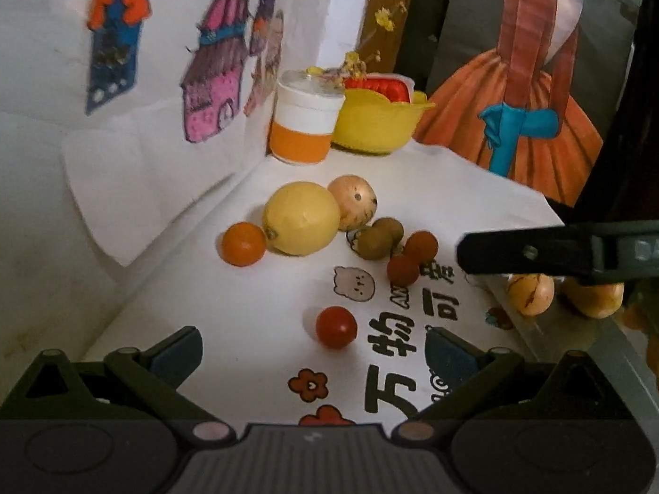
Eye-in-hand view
Which is the shorter object by length in real life, the big yellow lemon at pixel (x=301, y=218) or the little orange at pixel (x=244, y=243)? -> little orange
Is the measured width of the small red tomato at pixel (x=336, y=326) above 0.5 in? Yes or no? -> Yes
How should the little orange at pixel (x=244, y=243) be displaced, using the camera's left/right, up/down and forward/back directions, so that it sits where the big yellow lemon at pixel (x=301, y=218) is? Report lengths in inches. -> right 1.6, up 0.7 and forward 0.4
